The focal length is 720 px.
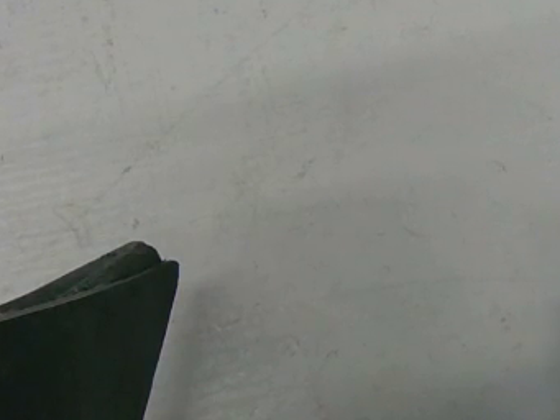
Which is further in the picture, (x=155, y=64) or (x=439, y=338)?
(x=155, y=64)

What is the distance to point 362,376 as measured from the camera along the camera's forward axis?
0.174 meters

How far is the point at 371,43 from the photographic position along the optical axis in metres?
0.204

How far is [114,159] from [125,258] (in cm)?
5.7

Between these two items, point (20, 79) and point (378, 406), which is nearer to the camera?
point (378, 406)

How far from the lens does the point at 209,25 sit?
20.5 cm

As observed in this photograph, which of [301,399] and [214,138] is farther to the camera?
[214,138]

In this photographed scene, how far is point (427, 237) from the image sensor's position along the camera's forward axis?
18.5 centimetres

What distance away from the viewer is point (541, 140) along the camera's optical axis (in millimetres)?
194

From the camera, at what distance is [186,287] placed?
0.181 meters

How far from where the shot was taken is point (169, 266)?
6.12 inches

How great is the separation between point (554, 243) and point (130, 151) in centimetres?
11.5

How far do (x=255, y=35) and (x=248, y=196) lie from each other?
0.049m

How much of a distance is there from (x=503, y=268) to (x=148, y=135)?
10.0 centimetres

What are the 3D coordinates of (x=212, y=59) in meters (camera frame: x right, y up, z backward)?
(-0.018, 0.042, -0.202)

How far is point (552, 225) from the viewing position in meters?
0.187

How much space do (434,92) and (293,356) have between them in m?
0.083

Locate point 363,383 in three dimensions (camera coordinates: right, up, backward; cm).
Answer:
(2.1, -4.2, -17.4)

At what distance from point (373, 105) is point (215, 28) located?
50 mm

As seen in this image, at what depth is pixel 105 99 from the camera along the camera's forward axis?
198 millimetres

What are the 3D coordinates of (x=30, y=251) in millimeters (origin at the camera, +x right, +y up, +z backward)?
(-59, -10, -184)
